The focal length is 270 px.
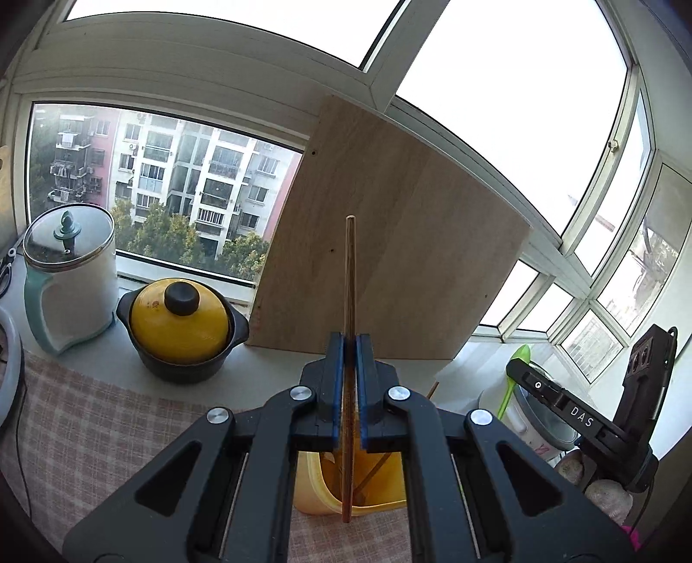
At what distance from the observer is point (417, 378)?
56.1cm

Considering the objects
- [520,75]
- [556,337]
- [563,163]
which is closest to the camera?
[520,75]

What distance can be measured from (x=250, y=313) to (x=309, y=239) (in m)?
0.16

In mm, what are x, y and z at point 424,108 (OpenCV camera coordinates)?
(143, -307, 413)

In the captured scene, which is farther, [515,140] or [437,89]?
[515,140]

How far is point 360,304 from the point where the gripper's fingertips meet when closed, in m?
0.34

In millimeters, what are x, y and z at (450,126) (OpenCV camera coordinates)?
(204, -293, 445)

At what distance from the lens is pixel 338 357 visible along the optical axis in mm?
98

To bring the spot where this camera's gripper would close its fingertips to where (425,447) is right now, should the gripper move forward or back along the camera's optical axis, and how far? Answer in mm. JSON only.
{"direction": "back", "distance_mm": 75}

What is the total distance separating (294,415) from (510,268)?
666mm

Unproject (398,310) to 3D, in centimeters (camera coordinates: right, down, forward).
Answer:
(9.9, 7.1, 50.7)

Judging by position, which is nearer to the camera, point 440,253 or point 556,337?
point 440,253

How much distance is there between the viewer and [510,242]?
532 millimetres

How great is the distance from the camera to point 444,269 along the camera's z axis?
0.50 m

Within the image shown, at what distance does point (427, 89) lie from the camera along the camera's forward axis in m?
0.39

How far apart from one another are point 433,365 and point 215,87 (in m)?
0.72

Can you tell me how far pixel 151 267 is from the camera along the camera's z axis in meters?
0.42

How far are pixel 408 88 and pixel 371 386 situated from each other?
48.5cm

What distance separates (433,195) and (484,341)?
0.70m

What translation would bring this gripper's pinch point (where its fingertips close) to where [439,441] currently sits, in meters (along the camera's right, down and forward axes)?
(0.024, 0.009, -0.074)

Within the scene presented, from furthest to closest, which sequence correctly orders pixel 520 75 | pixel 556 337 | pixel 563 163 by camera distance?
pixel 556 337 > pixel 563 163 > pixel 520 75

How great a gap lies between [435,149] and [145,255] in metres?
0.57

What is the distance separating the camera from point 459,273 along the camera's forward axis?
0.52 m

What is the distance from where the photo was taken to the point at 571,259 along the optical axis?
0.77 meters

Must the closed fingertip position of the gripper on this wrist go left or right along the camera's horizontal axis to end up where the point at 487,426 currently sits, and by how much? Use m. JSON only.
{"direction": "right", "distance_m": 0.040}

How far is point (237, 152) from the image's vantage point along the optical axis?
0.38 m

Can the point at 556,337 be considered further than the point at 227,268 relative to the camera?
Yes
